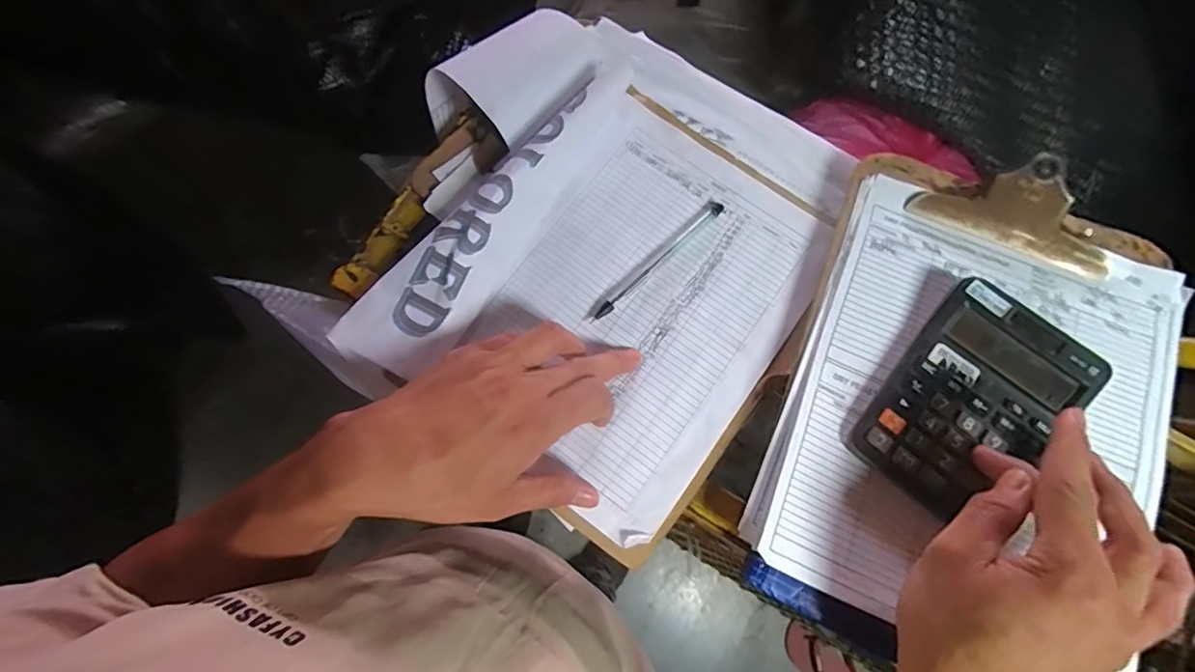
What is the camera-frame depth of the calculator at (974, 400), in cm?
33.5
